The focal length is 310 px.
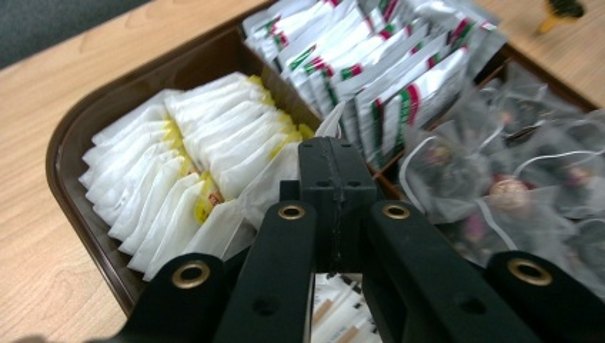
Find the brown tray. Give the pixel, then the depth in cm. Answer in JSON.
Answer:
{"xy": [76, 140], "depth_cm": 15.9}

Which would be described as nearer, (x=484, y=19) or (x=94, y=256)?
(x=94, y=256)

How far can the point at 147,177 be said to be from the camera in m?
0.17

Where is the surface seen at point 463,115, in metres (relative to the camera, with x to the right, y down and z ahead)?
(0.092, -0.032, 0.176)

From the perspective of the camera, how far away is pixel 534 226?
0.14 metres

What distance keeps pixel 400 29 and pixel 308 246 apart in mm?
178

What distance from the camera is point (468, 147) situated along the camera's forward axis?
0.16 m

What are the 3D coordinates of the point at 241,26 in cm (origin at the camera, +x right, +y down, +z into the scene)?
(-3.8, -9.0, 19.2)

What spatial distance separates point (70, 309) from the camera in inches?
6.84

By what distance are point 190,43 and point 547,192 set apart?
8.18 inches

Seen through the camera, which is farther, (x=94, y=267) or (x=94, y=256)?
(x=94, y=267)

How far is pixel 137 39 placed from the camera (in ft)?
0.85

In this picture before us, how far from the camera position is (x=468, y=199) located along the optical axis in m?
0.15

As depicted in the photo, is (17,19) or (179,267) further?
(17,19)

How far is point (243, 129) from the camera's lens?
0.18 meters

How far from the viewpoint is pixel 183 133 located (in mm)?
182

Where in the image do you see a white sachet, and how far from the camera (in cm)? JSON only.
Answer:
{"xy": [267, 189], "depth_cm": 17.4}

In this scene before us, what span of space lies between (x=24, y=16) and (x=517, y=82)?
170.1cm

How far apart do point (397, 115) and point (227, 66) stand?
11.4cm
